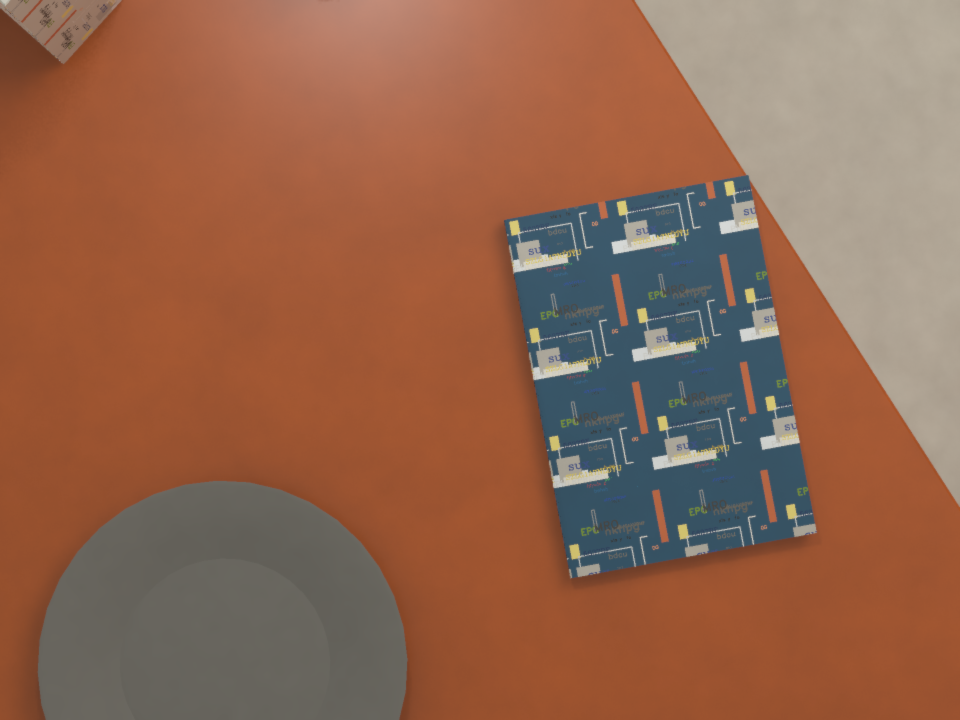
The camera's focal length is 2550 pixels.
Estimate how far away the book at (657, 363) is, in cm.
168.1
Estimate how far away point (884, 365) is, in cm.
244.1
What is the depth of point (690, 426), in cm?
167.4
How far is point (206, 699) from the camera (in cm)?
167.3
